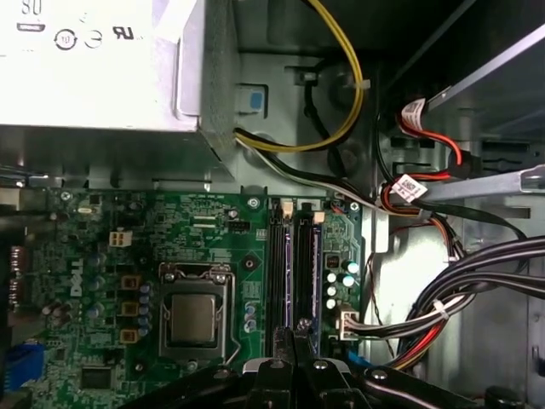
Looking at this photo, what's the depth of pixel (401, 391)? 0.090 m
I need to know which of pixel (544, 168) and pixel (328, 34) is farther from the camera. Pixel (328, 34)
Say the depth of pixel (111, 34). 0.100 m
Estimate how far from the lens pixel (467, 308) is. 0.263 m
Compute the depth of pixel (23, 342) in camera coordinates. 0.231 m
